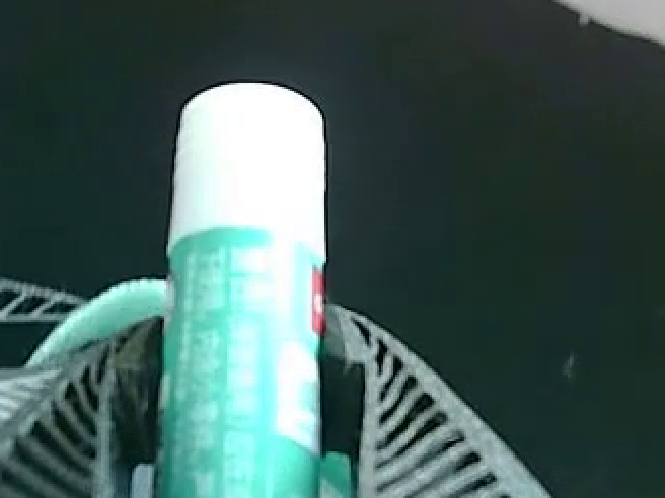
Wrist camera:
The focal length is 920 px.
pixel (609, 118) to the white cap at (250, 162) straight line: 43.2 cm
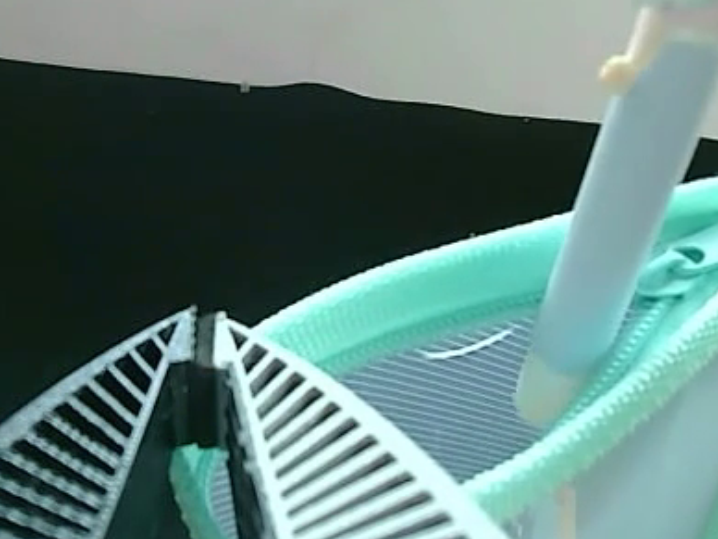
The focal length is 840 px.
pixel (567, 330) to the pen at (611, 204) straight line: 2.8 cm
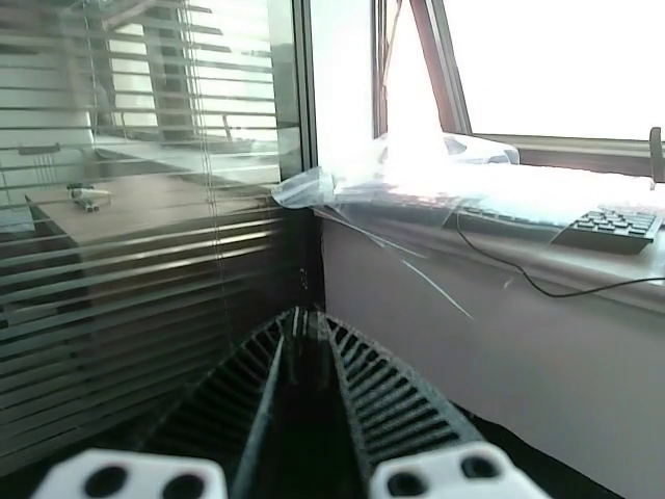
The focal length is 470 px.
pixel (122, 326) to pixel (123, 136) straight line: 28.3 cm
